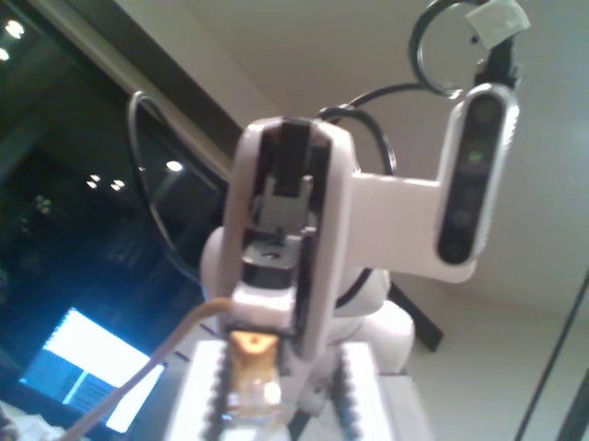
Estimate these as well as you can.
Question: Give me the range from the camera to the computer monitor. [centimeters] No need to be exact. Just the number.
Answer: 202

